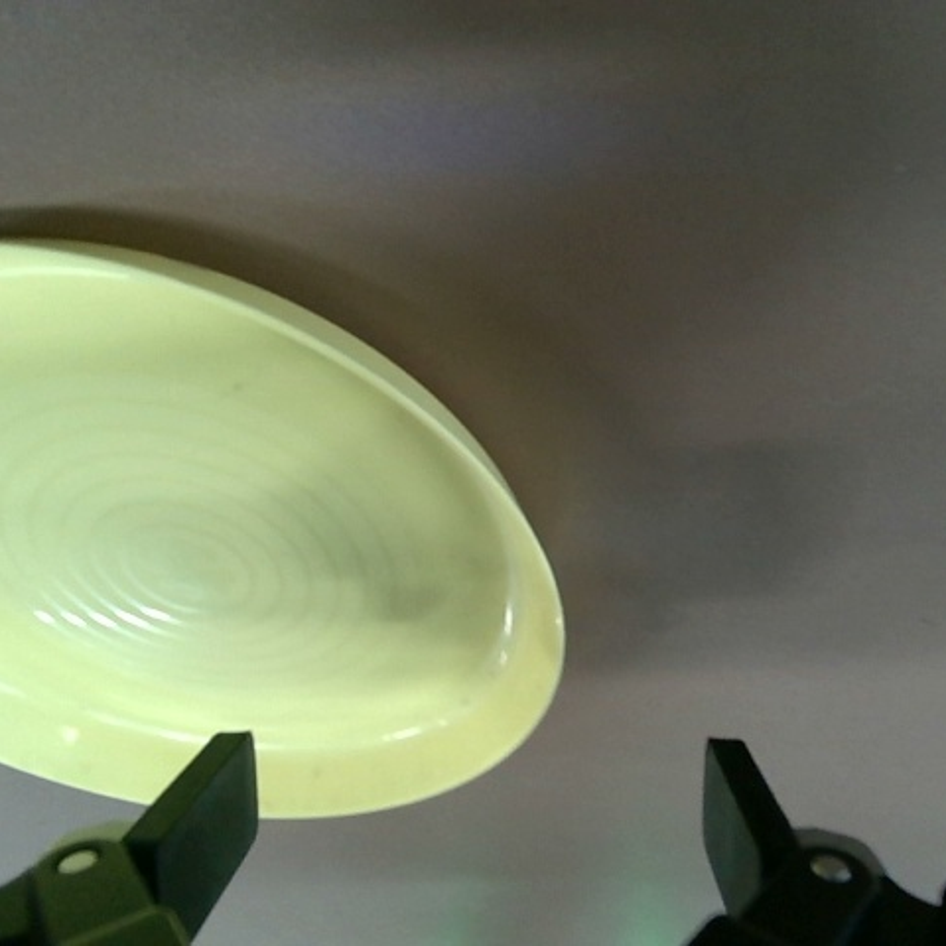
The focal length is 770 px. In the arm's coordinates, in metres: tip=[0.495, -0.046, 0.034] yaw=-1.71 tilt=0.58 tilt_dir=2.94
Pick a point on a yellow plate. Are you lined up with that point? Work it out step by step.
Yellow plate: at (192, 517)
Where the gripper would land: (497, 625)
Offset right in the picture ~ -0.069 m
Offset up in the picture ~ 0.033 m
Picture right, in the arm's axes = (cos(yaw), sin(yaw)) = (cos(-1.71), sin(-1.71)) = (-0.139, -0.990)
Picture up, in the arm's axes = (-sin(yaw), cos(yaw)) = (0.990, -0.139)
Move = offset right * picture right + offset up * picture up = -0.069 * (-0.139, -0.990) + 0.033 * (0.990, -0.139) = (0.042, 0.064) m
Target = tip + move = (0.495, -0.046) + (0.042, 0.064) = (0.537, 0.018) m
Length of the move = sqrt(0.042**2 + 0.064**2) = 0.077 m
Lined up (within 0.02 m)? 0.077 >= 0.02, so no
